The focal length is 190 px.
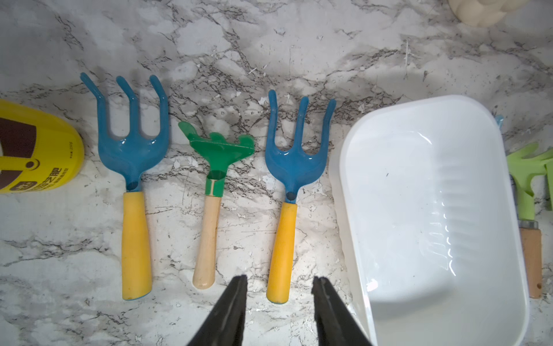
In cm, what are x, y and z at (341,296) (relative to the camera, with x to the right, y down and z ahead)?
(7.8, 13.9, 23.9)

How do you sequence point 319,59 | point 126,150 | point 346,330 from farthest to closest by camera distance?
point 319,59
point 126,150
point 346,330

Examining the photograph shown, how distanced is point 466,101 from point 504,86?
17.2 cm

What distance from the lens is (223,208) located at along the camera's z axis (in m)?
0.225

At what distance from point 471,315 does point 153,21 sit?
1.553 feet

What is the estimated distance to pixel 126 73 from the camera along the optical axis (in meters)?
0.214

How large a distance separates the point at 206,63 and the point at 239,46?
4.2 centimetres

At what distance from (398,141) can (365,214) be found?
3.77 inches

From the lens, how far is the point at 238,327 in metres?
0.083

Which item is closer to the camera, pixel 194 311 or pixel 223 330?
pixel 223 330

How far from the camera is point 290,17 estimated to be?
23.3 centimetres

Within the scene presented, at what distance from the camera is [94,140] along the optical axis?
21.1 centimetres

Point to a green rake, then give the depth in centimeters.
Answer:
(218, 150), 21.4 centimeters

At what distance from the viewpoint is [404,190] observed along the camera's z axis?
246mm

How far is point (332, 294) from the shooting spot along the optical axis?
79 millimetres

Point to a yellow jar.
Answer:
[36, 150]

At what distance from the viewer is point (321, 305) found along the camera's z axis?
78 mm

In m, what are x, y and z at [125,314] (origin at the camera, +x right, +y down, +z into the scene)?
(-0.170, 0.144, 0.214)

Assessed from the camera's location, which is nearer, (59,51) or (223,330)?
(223,330)
